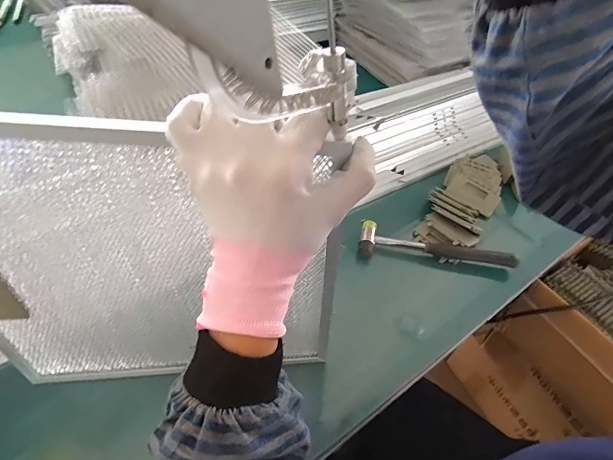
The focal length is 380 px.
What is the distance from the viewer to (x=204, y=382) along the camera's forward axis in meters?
0.24

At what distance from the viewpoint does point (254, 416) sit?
22.4 cm

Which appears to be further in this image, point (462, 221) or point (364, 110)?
point (364, 110)

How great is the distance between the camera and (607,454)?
0.22 m

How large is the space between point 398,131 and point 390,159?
0.173 feet

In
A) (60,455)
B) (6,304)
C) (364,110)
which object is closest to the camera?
(6,304)

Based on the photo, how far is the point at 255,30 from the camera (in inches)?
5.67

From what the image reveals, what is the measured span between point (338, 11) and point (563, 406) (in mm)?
1034

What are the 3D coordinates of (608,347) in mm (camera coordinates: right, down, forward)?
(436, 169, 519)

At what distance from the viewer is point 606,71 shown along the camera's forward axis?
0.18 meters

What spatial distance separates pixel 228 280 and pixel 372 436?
409 millimetres

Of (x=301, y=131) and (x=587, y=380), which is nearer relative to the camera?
(x=301, y=131)

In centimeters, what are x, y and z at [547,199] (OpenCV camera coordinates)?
(16.9, -2.1, 25.5)

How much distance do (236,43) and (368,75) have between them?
917mm

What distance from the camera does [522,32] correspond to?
0.18 m

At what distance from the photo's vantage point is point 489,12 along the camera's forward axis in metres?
0.20

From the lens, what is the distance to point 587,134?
0.22 metres

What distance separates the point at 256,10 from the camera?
141mm

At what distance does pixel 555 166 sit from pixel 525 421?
81.2 centimetres

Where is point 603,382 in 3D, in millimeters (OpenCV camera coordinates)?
(439, 225, 531)

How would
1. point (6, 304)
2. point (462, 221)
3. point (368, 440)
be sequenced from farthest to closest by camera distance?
point (462, 221), point (368, 440), point (6, 304)

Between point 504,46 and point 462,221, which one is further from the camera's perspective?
point 462,221

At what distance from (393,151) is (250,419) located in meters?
0.56
